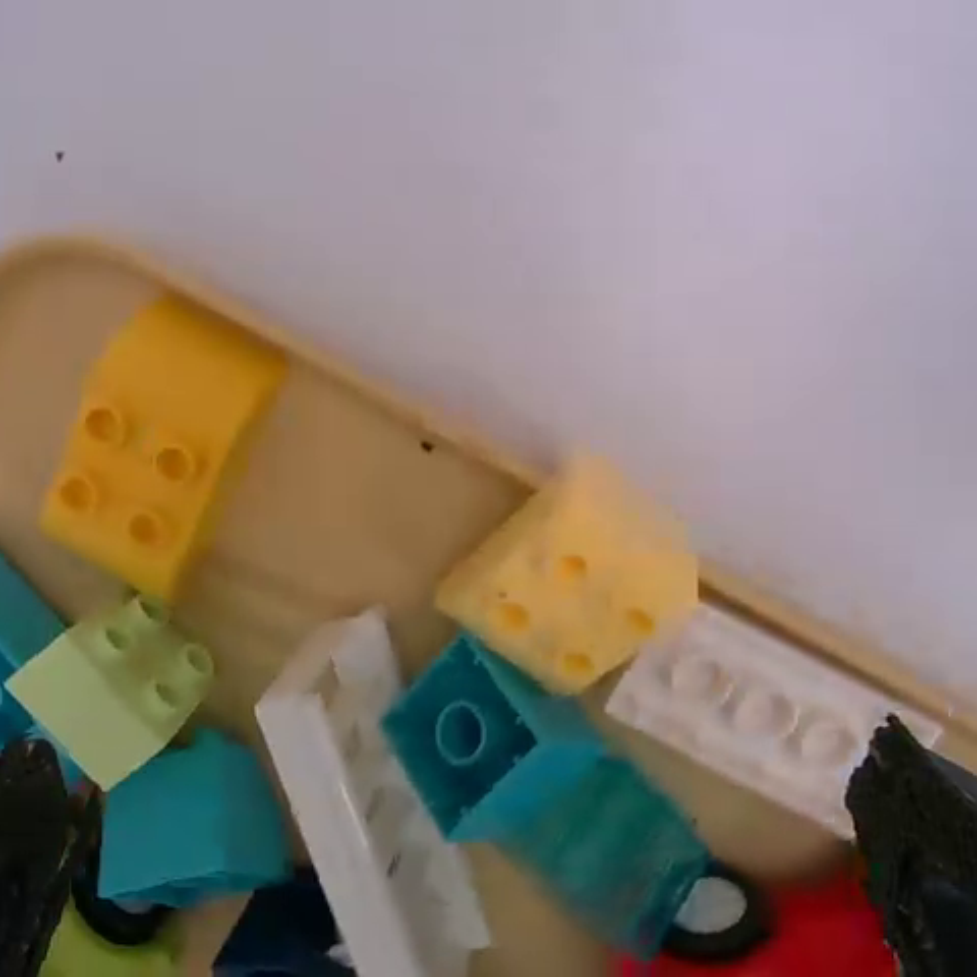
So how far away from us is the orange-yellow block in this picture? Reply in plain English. The depth is 6 inches.
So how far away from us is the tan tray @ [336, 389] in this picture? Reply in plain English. The depth is 7 inches.
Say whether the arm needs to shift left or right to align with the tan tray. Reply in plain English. It's left for the tan tray.
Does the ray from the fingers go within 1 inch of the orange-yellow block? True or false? False
